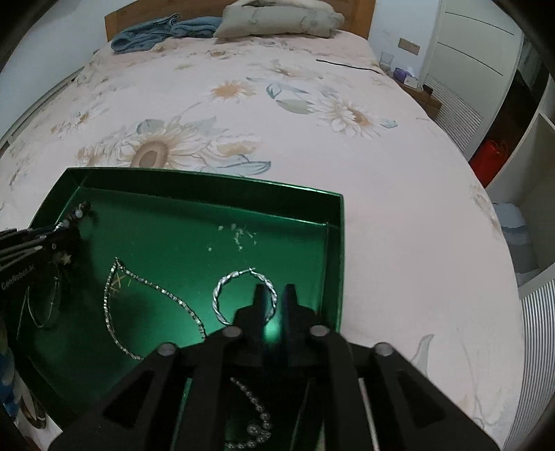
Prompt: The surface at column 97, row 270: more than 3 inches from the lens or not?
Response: Yes

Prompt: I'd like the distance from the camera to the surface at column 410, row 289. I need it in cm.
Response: 12.9

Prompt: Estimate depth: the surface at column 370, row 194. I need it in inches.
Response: 7.1

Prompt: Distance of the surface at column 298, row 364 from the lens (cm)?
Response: 6.7

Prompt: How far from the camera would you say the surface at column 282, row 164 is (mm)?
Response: 191

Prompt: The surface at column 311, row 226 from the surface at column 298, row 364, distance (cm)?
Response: 10.5

